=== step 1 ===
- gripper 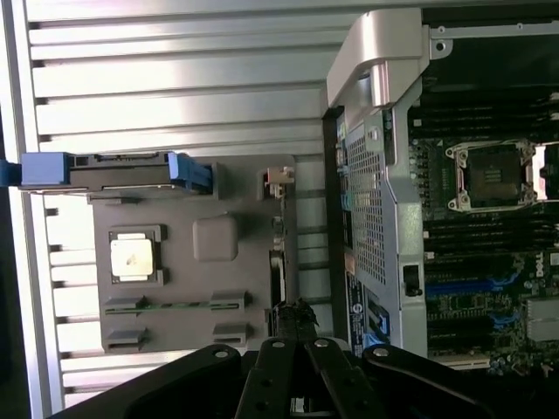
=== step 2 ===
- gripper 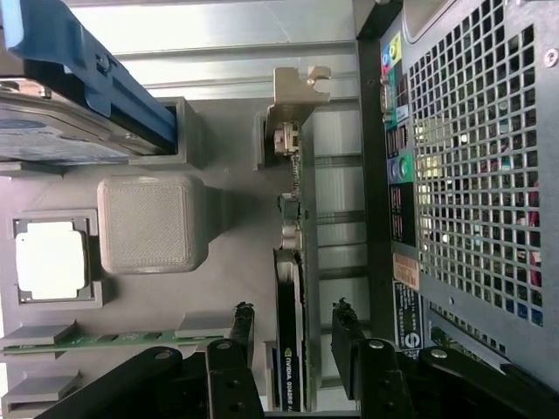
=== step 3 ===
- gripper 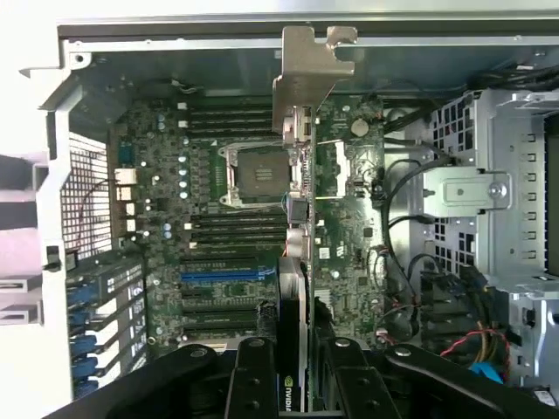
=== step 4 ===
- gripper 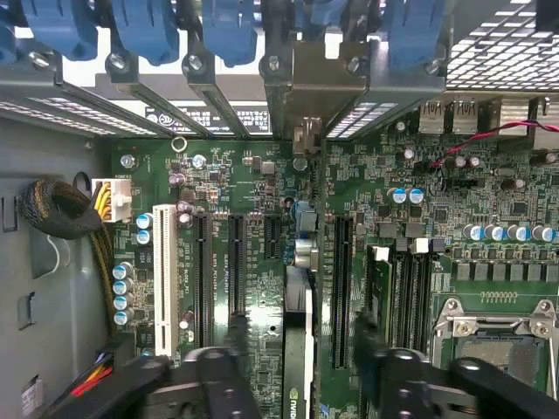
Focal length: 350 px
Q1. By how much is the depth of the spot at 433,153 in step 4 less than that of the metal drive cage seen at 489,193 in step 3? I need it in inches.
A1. 5.2

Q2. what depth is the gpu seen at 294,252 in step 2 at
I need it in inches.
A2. 6.6

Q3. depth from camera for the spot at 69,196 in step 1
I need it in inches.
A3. 14.7

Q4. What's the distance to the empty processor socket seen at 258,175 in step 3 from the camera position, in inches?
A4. 15.7

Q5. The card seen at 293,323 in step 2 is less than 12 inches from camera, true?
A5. yes

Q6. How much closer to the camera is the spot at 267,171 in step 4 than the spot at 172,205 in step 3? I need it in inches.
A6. 7.9

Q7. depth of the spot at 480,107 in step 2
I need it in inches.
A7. 5.0

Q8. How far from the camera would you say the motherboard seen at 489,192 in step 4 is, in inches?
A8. 7.8

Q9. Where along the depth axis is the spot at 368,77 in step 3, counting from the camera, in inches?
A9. 13.7

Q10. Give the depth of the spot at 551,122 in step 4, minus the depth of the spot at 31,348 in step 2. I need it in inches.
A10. -1.7

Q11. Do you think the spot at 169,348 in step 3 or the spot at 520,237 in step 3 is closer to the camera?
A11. spot at 520,237 in step 3

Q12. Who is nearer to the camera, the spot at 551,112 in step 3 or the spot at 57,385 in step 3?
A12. spot at 57,385 in step 3

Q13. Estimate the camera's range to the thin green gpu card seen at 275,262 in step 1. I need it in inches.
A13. 11.9

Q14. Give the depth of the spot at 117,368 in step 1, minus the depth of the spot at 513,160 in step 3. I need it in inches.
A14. 2.1

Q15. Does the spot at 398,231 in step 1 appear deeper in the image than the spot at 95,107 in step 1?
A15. no

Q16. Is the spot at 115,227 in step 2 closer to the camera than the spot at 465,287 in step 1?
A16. yes

